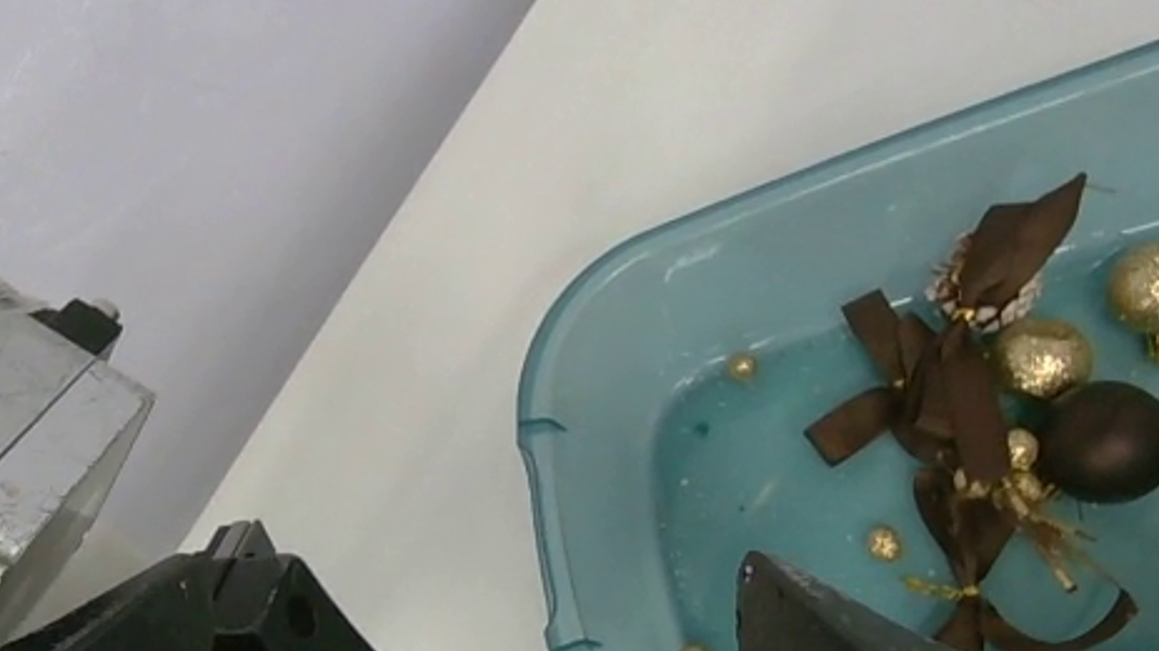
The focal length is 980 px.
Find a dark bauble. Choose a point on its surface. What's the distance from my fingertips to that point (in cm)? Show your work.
Where the fingertips would meet: at (471, 577), depth ≈ 14.9 cm
Dark bauble: at (1110, 441), depth ≈ 35.9 cm
Forward = object depth - fingertip depth = 35.9 - 14.9 = 21.0 cm
Right of the fingertips ≈ 23.5 cm
Down from the fingertips ≈ -2.6 cm
Distance = √(forward² + right² + down²) = √(21.0² + 23.5² + (-2.6)²) = 31.6 cm
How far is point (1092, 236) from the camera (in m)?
0.412
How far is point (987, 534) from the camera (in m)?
0.393
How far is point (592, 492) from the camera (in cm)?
43.5
